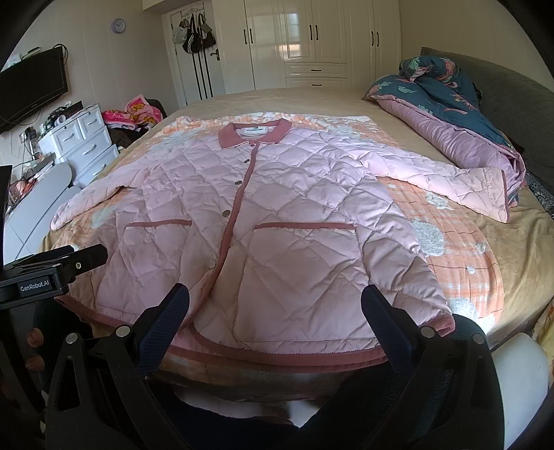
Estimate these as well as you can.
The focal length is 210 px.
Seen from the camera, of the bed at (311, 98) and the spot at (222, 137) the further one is the bed at (311, 98).
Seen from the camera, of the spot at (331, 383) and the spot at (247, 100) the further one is the spot at (247, 100).
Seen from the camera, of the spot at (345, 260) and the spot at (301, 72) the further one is the spot at (301, 72).
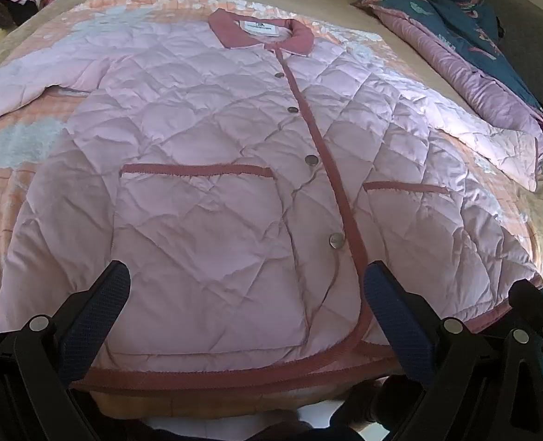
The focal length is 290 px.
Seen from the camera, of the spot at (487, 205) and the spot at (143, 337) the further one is the spot at (487, 205).
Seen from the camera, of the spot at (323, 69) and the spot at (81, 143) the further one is the spot at (323, 69).
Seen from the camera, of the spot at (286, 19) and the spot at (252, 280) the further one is the spot at (286, 19).
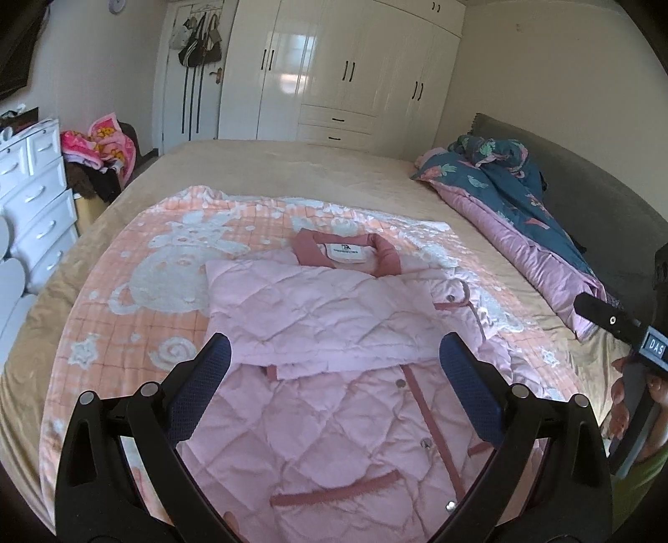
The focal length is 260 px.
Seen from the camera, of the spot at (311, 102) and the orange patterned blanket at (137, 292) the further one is the spot at (311, 102).
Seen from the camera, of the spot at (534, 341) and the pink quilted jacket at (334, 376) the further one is the spot at (534, 341).
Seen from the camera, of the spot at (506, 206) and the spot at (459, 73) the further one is the spot at (459, 73).
